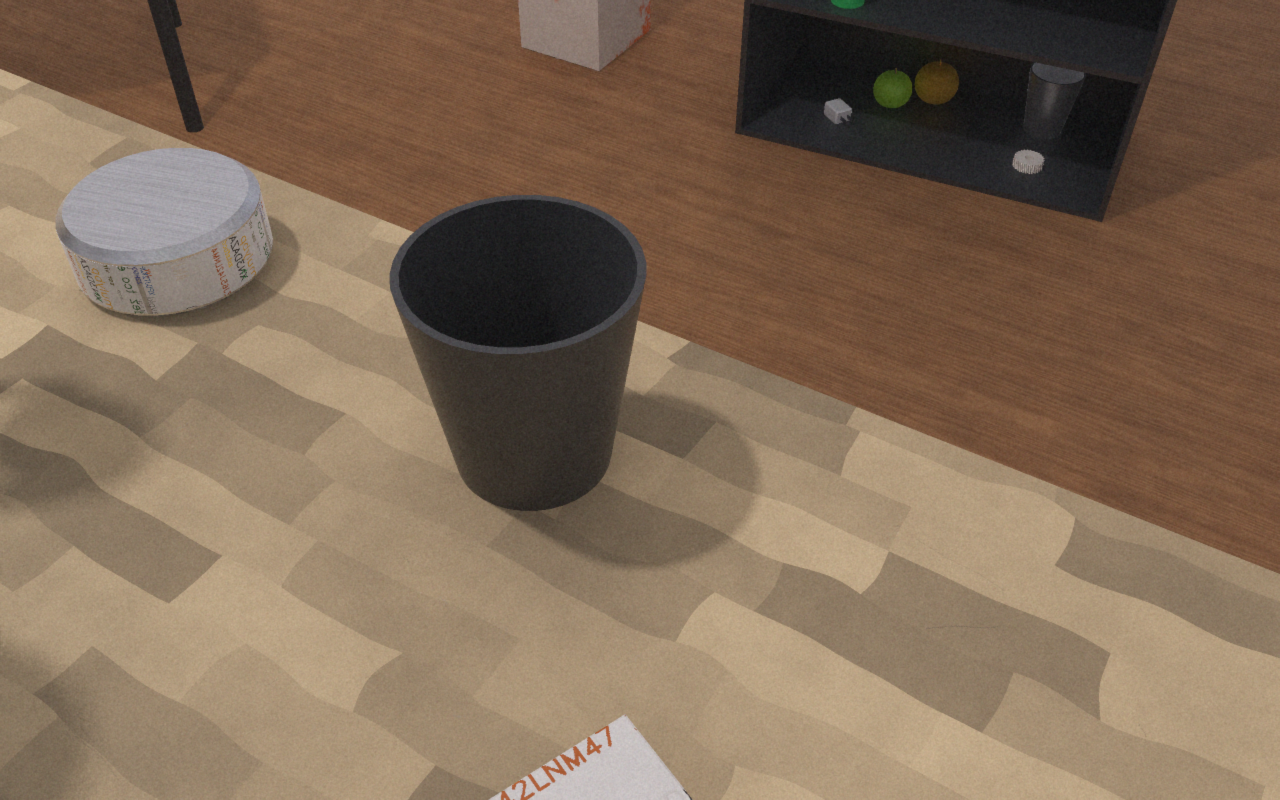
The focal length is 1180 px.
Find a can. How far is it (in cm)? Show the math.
Location: (165, 231)
Edges: (67, 257), (264, 206)
Span in pixels = sqrt((264 - 67)^2 + (257 - 206)^2) = 203 px
Real span ≈ 8.2 cm
Depth = focal length * real span / span in pixels = 1180 * 8.2 / 203 = 47.7 cm
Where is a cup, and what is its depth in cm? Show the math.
Location: (523, 296)
Edges: (488, 198), (597, 483)
Span in pixels = sqrt((597 - 488)^2 + (483 - 198)^2) = 305 px
Real span ≈ 10.9 cm
Depth = focal length * real span / span in pixels = 1180 * 10.9 / 305 = 42.2 cm
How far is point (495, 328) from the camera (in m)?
0.445
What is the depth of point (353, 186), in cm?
181.6
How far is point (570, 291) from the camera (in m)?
0.436
